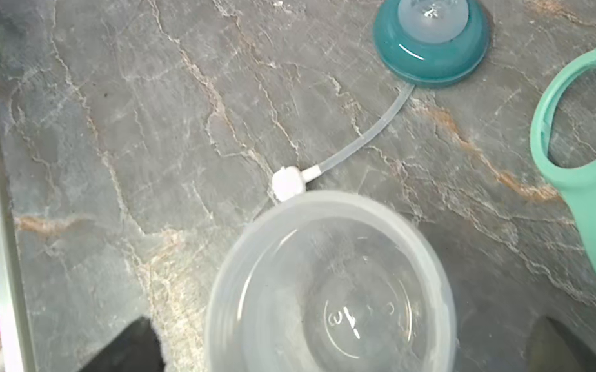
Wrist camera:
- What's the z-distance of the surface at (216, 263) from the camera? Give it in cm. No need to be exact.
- Approximately 25 centimetres
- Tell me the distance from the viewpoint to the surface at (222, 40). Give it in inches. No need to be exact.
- Approximately 11 inches
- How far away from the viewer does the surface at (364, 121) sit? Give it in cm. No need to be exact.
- Approximately 25 centimetres
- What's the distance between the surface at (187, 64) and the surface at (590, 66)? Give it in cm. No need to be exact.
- Approximately 23 centimetres
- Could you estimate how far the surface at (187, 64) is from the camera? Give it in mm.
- Approximately 280 millimetres
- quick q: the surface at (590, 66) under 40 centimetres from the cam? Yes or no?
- Yes
